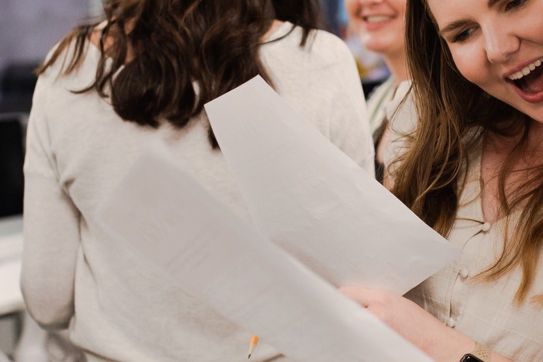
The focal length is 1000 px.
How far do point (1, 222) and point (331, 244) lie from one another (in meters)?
2.64

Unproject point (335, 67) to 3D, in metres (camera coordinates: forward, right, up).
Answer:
(1.51, 0.10, 0.17)

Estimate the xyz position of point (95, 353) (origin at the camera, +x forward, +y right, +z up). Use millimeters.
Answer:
(1551, -259, -257)

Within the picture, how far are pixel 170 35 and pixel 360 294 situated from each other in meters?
0.55

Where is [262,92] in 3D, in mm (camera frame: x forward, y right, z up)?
(1037, -9, 91)

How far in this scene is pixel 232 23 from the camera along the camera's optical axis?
1.46 metres

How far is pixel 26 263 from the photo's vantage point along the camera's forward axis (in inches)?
62.2

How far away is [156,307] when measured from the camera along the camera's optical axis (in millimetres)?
1474

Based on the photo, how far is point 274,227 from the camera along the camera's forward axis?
104 cm

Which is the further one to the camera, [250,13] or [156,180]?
[250,13]

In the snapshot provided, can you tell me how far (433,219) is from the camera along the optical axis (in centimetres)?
129

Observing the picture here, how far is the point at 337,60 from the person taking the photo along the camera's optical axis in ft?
4.97

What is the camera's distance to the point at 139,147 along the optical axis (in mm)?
1441

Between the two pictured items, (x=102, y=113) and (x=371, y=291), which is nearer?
(x=371, y=291)

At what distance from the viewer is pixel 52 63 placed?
4.92ft

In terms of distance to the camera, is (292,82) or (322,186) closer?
(322,186)

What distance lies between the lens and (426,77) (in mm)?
1351

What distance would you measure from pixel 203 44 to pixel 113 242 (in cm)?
31

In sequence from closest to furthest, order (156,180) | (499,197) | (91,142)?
(156,180) < (499,197) < (91,142)

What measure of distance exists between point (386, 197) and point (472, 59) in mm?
273

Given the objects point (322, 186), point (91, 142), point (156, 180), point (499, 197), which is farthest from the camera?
point (91, 142)

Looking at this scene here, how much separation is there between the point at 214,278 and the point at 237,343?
690 mm

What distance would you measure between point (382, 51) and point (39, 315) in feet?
4.29
